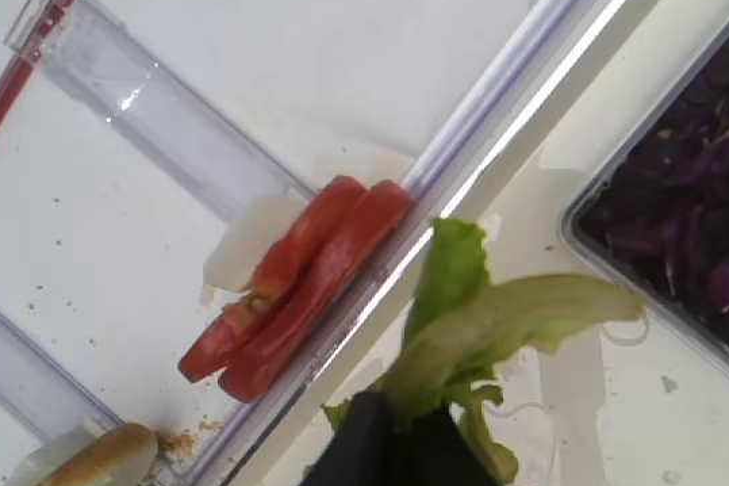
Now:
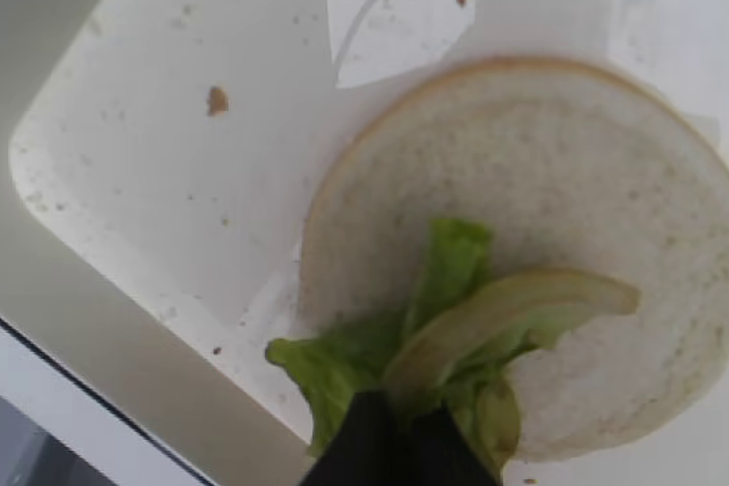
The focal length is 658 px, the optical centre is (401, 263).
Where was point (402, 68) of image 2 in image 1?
out of view
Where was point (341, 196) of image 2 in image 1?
out of view
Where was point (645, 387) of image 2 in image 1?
out of view
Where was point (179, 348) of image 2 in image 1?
out of view
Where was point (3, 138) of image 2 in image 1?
out of view
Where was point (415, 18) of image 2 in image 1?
hidden
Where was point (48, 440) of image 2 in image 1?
out of view
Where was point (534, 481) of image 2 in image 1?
out of view
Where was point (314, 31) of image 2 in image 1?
hidden
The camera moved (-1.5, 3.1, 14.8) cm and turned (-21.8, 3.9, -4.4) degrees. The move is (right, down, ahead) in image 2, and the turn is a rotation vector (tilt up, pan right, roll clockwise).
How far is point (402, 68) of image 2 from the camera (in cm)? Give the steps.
In image 1: out of view, so can't triangulate
Depth: about 14.2 cm
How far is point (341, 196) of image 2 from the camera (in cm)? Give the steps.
In image 1: out of view, so can't triangulate
Depth: about 14.3 cm
